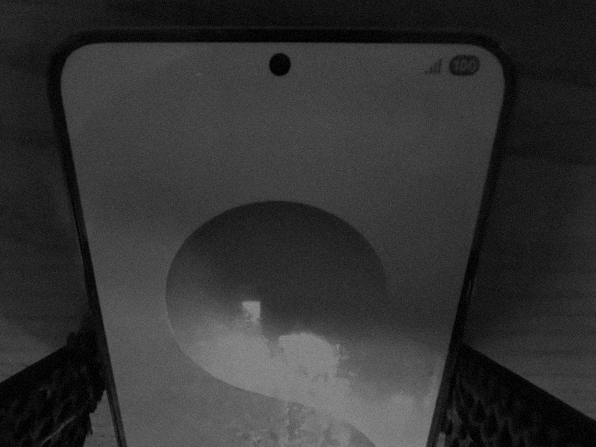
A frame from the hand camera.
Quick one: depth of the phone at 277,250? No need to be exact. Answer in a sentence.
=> From the viewpoint of this photo, the phone at 277,250 is 3 in away.
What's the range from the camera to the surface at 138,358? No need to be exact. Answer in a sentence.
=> The distance between the lens and the surface at 138,358 is 3 in.
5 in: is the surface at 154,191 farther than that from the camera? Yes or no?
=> No.
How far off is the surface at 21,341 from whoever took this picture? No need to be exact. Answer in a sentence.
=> By my estimate, the surface at 21,341 is 3 in from the camera.
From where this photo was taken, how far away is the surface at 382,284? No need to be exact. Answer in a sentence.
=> By my estimate, the surface at 382,284 is 3 in from the camera.
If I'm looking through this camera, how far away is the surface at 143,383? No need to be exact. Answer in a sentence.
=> The surface at 143,383 appears at a camera distance of 3 in.
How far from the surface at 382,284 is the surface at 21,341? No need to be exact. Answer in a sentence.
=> The straight-line distance between the surface at 21,341 and the surface at 382,284 is 3 in.
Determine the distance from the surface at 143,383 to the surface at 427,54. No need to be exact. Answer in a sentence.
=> Going straight from the surface at 143,383 to the surface at 427,54 covers 3 in.
